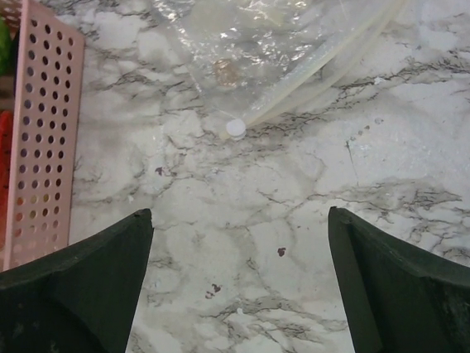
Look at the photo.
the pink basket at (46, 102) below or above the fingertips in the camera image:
above
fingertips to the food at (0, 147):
30cm
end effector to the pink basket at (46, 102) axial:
17cm
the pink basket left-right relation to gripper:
left
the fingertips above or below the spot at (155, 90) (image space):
below
